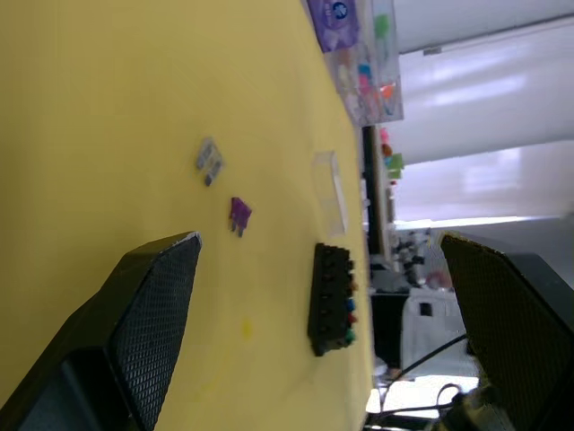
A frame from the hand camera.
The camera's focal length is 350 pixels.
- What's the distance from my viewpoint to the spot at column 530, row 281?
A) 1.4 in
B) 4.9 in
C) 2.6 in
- C)
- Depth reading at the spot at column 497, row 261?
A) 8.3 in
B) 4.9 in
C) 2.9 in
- C)
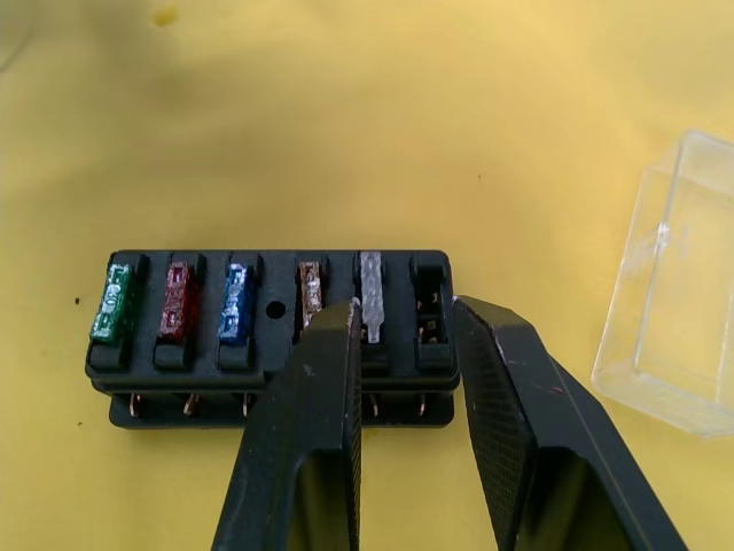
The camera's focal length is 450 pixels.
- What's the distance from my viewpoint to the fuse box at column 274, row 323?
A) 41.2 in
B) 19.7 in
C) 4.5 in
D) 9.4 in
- C)
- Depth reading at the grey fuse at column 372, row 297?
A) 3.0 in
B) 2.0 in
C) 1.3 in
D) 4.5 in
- D)
